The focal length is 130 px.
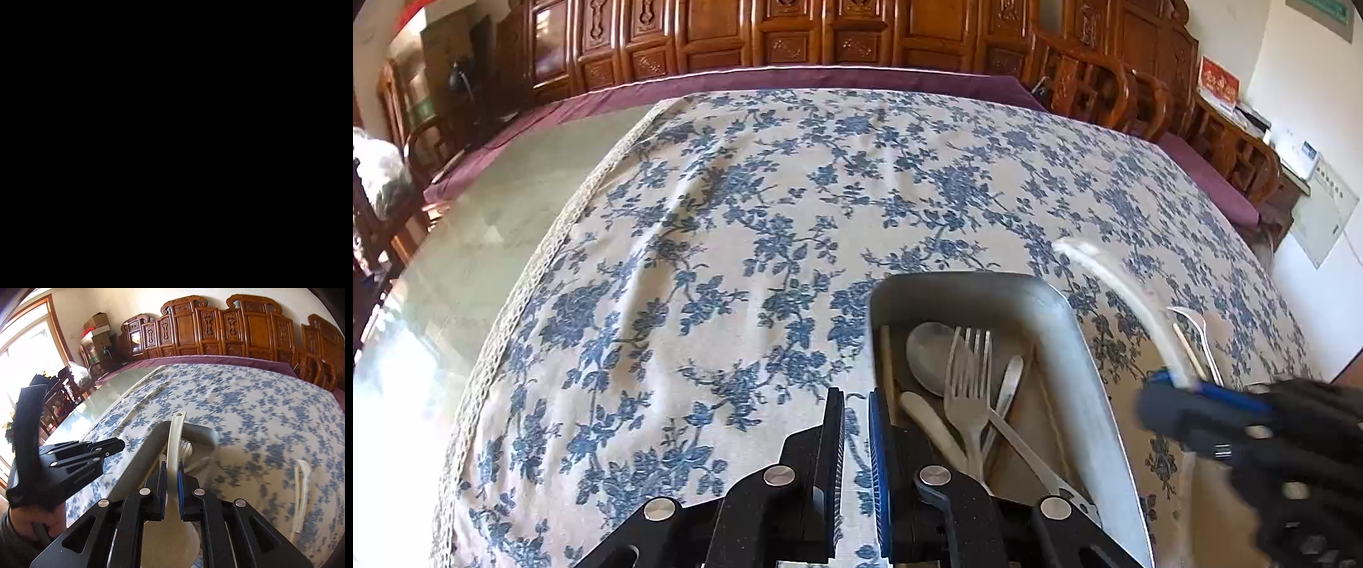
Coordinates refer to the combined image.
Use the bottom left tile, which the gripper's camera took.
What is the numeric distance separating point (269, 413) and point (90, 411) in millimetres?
675

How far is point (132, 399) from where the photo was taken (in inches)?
18.34

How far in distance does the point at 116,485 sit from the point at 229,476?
0.185m

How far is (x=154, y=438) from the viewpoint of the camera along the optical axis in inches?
9.91

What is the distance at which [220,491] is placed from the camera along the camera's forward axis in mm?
191

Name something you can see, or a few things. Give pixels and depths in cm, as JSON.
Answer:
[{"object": "white ladle", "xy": [176, 436], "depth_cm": 13.2}, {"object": "tray", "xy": [149, 443], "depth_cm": 24.1}]

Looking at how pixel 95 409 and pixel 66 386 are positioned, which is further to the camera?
pixel 66 386

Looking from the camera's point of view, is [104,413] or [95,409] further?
[95,409]

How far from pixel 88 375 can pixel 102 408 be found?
1406 millimetres

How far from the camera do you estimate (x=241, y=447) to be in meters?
0.234

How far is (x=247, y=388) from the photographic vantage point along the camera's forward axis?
1.197ft

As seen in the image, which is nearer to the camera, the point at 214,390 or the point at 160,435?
the point at 160,435

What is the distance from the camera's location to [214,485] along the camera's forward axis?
0.201m

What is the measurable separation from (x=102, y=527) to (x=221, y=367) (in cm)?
63.9

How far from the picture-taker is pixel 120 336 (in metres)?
1.413

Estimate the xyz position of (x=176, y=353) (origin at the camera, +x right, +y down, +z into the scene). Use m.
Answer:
(0.049, -0.843, 1.214)

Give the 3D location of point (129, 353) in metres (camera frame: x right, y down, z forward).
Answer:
(-0.576, -1.098, 1.508)

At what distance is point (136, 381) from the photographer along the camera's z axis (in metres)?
0.610
